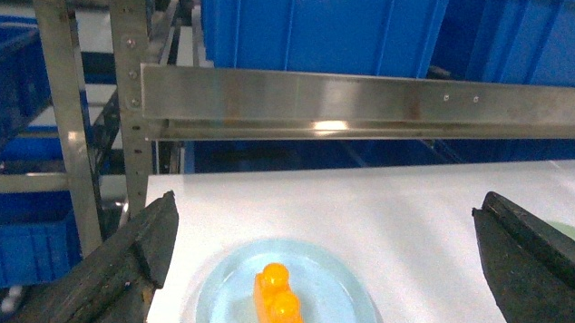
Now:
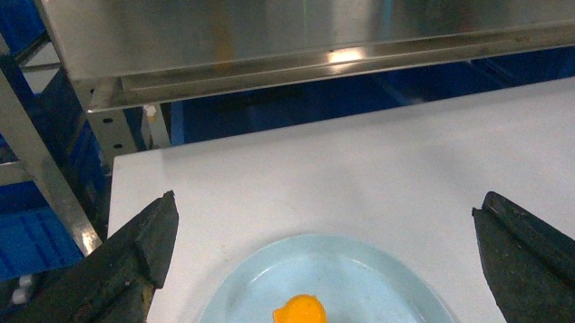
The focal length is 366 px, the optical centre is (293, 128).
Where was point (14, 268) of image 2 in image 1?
[8, 277]
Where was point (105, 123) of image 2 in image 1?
[135, 153]
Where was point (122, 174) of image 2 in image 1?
[154, 188]
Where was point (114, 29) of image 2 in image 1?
[177, 89]
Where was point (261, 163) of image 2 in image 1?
[254, 193]
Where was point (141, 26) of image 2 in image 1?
[194, 89]
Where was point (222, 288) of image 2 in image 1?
[221, 263]
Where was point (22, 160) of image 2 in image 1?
[68, 172]
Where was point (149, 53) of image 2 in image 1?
[195, 106]
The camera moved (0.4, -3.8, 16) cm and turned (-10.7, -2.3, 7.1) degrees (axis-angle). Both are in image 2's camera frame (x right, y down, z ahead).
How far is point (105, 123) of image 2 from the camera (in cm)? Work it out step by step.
In image 1: (135, 153)
Lens distortion: small
Corrected for the turn = (135, 153) rotated by (10.7, 2.3, -7.1) degrees = (152, 103)
Parallax in x = 152 - 105 = 47 px
Pixels from centre = 152 - 293 = -141 px
Depth = (focal length · move right - pixels from centre · move ahead) / parallax = (366 · 0.4 - (-141) · 16) / 47 = (146.4 - (-2256)) / 47 = 2402.4 / 47 = 51.1 cm
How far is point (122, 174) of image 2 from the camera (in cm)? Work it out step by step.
In image 1: (154, 188)
Lens distortion: small
Corrected for the turn = (154, 188) rotated by (10.7, 2.3, -7.1) degrees = (177, 134)
Parallax in x = 177 - 122 = 55 px
Pixels from centre = 177 - 293 = -116 px
Depth = (focal length · move right - pixels from centre · move ahead) / parallax = (366 · 0.4 - (-116) · 16) / 55 = (146.4 - (-1856)) / 55 = 2002.4 / 55 = 36.4 cm
